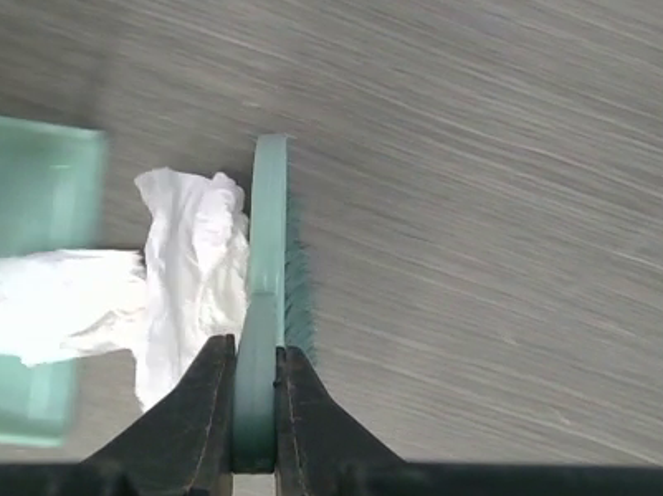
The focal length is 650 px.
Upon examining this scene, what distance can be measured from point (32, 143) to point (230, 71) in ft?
0.310

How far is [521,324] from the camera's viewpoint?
1.047 feet

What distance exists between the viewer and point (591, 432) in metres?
0.327

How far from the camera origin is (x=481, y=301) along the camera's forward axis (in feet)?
1.036

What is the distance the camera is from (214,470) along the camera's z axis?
0.077 metres

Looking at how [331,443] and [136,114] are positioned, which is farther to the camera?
[136,114]

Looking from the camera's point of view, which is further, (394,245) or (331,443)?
(394,245)

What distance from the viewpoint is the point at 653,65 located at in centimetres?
32.2

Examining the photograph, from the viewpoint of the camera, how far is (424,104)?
0.307 m

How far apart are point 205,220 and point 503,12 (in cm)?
16.7

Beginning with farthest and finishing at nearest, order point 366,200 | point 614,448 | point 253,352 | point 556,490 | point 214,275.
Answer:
1. point 614,448
2. point 366,200
3. point 214,275
4. point 253,352
5. point 556,490

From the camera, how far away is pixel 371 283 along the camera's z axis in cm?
30.7

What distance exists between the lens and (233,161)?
295 mm

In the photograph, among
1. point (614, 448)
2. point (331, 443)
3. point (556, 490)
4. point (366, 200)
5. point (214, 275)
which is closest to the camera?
point (556, 490)

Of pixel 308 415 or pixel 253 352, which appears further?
pixel 253 352

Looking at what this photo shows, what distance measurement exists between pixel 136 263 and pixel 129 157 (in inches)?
1.90

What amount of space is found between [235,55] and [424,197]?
108mm

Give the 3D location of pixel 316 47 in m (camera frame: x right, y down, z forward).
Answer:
(-0.007, -0.091, 0.298)

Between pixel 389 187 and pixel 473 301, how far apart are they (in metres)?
0.068

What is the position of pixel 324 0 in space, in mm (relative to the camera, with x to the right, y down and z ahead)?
(-3, -111, 298)

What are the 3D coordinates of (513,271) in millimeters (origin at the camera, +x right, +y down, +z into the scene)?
(86, 12, 317)

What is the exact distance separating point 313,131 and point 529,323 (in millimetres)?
138

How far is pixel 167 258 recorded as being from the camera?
0.270 m
